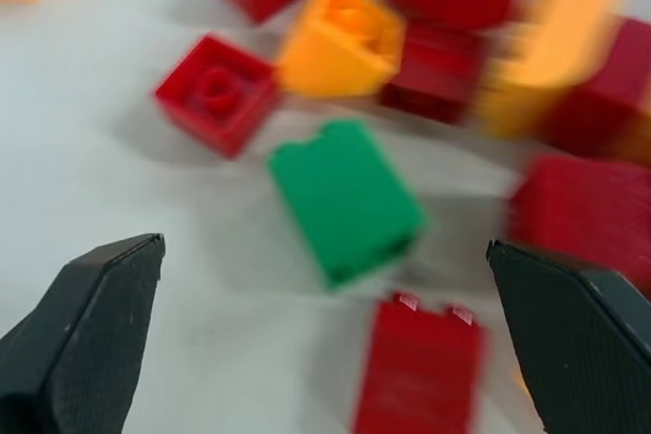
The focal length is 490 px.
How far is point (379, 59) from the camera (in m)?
0.162
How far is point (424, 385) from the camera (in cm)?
12.5
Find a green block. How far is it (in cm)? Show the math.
Position in the image: (359, 220)
Edge pixels: (298, 223), (395, 172)
Size in pixels = √((395 - 298)² + (223 - 172)²) = 110 px
True size ≈ 3.3 cm
Depth = focal length × true size / size in pixels = 490 × 3.3 / 110 = 14.7 cm
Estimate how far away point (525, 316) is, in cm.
8.8
